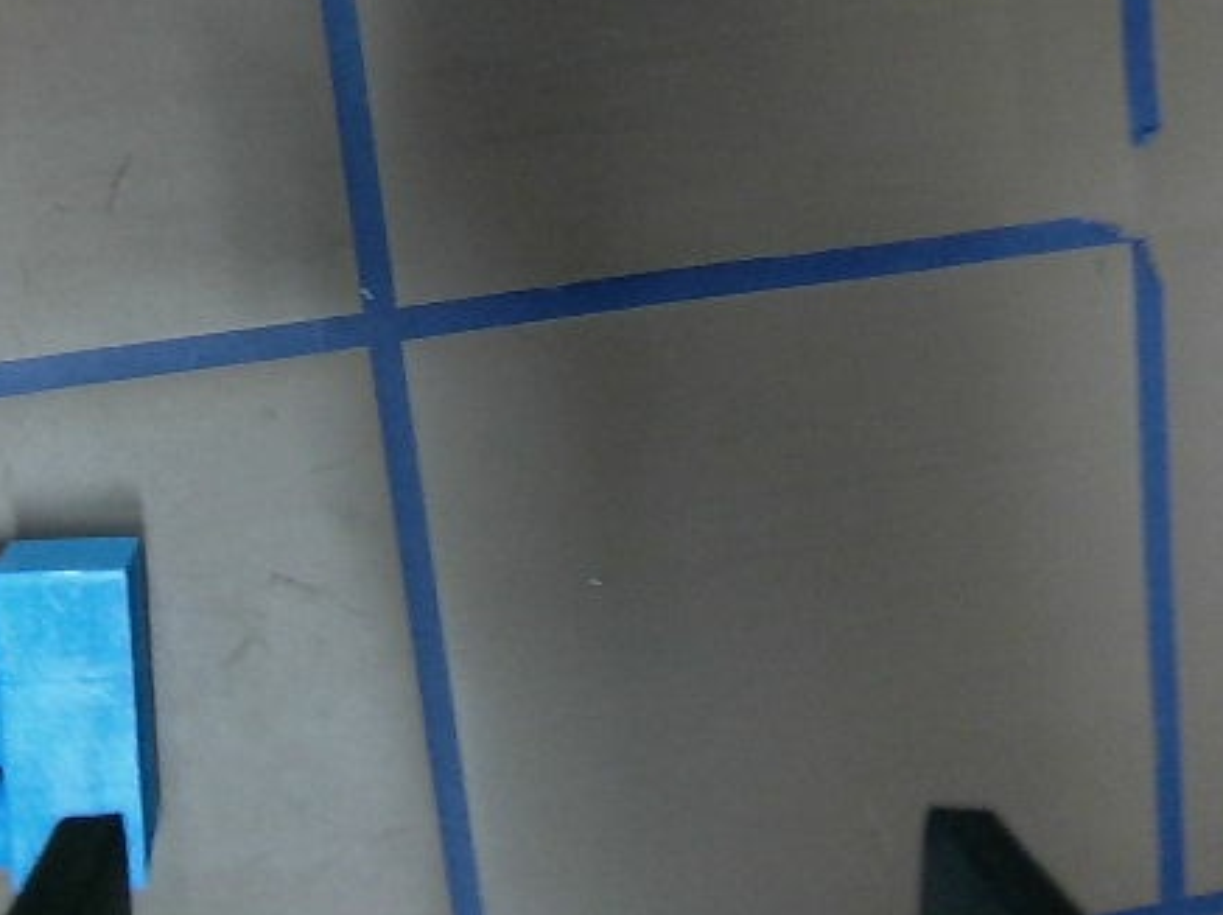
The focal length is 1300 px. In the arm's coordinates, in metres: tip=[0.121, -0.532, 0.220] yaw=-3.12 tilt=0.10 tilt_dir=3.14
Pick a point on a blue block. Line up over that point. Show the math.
Blue block: pixel (51, 723)
Going straight down, the gripper lands at: (396, 465)
Error right in the image ~ -0.100 m
Error up in the image ~ -0.064 m
Image right, in the arm's axes = (cos(yaw), sin(yaw)) = (cos(-3.12), sin(-3.12)) = (-1.000, -0.022)
Image up, in the arm's axes = (-sin(yaw), cos(yaw)) = (0.022, -1.000)
Move = error right * image right + error up * image up = -0.100 * (-1.000, -0.022) + (-0.064) * (0.022, -1.000) = (0.099, 0.066) m
Goal = tip + move = (0.121, -0.532) + (0.099, 0.066) = (0.220, -0.466) m
Length of the move = sqrt(0.099**2 + 0.066**2) = 0.119 m
Lined up already (within 0.02 m)? 0.119 >= 0.02, so no
